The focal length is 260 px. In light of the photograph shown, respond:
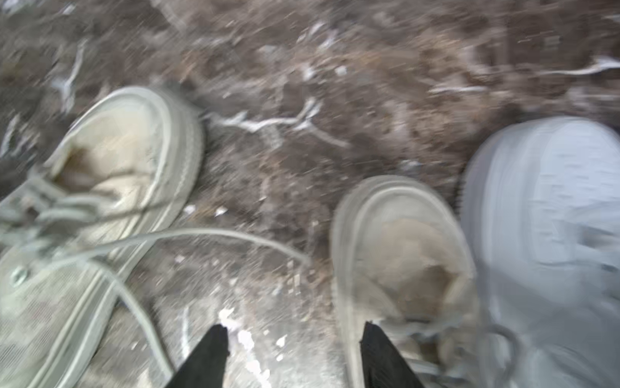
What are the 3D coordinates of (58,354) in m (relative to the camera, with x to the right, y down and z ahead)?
(-0.162, 0.096, 0.155)

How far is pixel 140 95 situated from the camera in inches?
7.25

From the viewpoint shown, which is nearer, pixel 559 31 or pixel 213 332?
pixel 213 332

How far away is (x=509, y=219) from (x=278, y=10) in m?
0.259

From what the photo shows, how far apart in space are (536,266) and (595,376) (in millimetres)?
53

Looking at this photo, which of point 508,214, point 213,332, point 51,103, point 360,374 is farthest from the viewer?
point 51,103

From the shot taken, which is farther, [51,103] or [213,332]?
[51,103]

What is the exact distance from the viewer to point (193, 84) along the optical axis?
0.781 feet

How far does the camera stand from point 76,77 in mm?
237

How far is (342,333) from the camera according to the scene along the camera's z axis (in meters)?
0.183

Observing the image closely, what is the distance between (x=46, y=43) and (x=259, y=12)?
222 mm

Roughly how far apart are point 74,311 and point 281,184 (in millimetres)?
166

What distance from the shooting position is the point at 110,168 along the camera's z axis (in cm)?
17.8

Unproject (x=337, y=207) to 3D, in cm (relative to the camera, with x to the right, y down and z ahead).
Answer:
(2.3, 1.0, 22.5)

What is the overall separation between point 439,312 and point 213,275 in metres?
0.168

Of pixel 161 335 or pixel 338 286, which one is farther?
pixel 161 335

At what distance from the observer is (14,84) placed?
23.4cm

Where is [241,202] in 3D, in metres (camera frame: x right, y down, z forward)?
(-0.061, 0.007, 0.223)

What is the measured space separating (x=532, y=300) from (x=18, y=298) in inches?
12.23

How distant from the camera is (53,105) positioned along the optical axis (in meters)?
0.232

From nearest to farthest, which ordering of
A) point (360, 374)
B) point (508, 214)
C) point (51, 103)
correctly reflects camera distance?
point (360, 374), point (508, 214), point (51, 103)

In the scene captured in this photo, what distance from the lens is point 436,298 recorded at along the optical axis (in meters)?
0.167

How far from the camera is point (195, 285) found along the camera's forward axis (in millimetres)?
212
